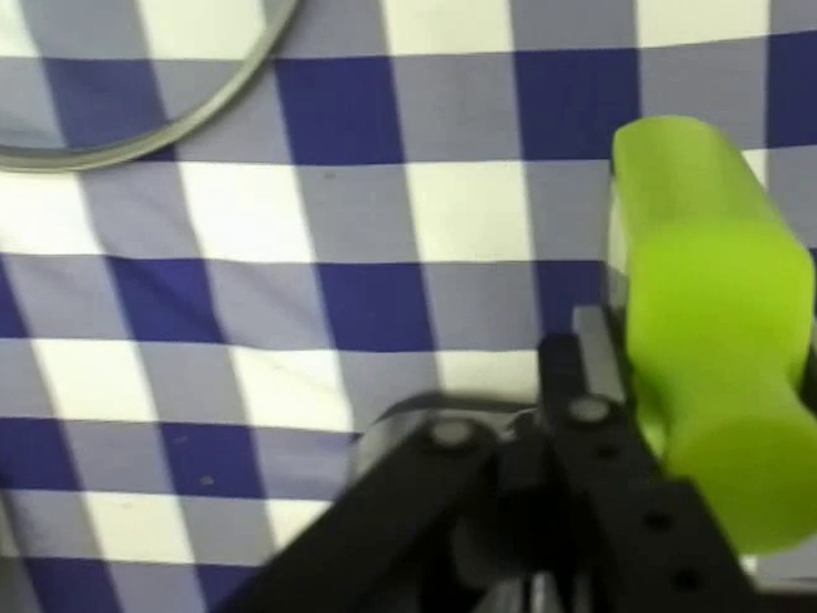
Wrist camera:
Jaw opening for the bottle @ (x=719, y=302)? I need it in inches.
1.2 inches
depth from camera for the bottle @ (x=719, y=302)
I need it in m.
0.149 meters
